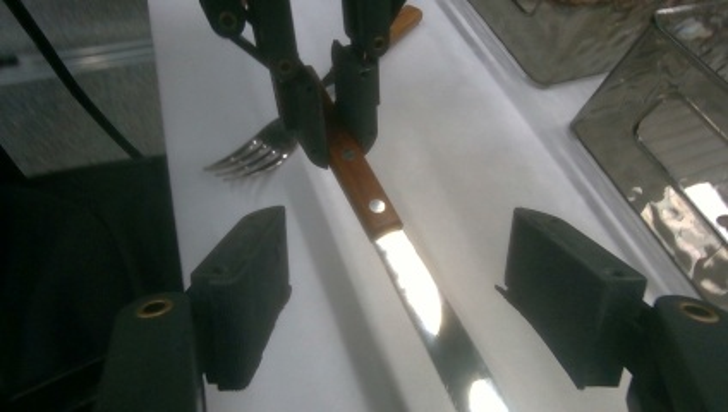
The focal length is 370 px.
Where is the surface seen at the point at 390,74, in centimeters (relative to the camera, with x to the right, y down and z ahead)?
(1.8, -8.9, 25.4)

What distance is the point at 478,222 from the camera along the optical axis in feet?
0.667

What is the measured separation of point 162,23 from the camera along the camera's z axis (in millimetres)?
257

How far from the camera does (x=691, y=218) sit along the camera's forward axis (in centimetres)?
18.5

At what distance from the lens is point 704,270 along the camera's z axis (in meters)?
0.185

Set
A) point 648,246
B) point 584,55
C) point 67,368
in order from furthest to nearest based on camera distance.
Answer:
point 584,55 → point 648,246 → point 67,368

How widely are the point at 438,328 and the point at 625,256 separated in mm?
162

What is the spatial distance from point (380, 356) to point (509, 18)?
0.798 ft

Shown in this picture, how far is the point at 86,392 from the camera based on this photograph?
0.170 m

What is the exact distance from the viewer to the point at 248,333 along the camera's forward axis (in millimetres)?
71

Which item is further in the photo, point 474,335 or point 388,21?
point 474,335

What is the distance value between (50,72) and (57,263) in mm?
1168

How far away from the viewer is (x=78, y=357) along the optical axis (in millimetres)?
176

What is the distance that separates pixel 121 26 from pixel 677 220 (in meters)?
1.461

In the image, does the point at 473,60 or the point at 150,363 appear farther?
the point at 473,60

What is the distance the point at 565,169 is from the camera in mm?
228

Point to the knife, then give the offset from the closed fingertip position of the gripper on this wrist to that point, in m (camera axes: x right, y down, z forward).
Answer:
[378, 210], offset (-0.003, -0.005, 0.025)

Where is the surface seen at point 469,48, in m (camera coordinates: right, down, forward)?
(0.079, -0.116, 0.275)
